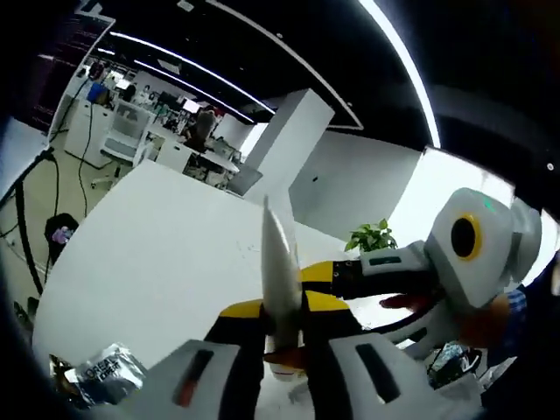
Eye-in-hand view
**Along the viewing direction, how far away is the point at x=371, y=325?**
0.486m

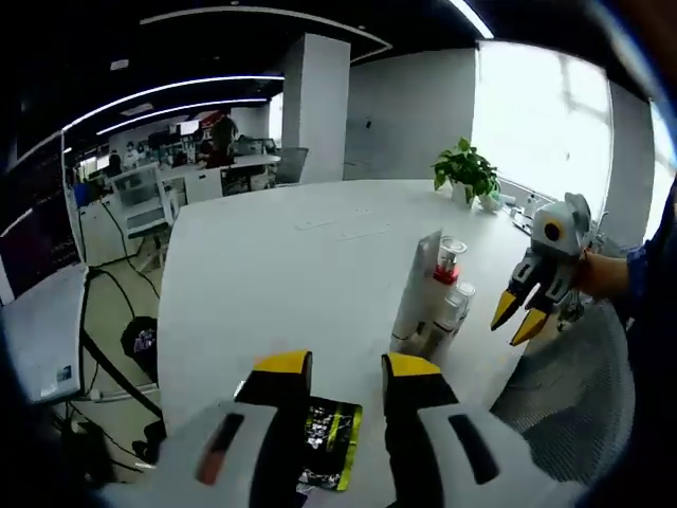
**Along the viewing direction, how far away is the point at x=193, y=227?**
0.655m

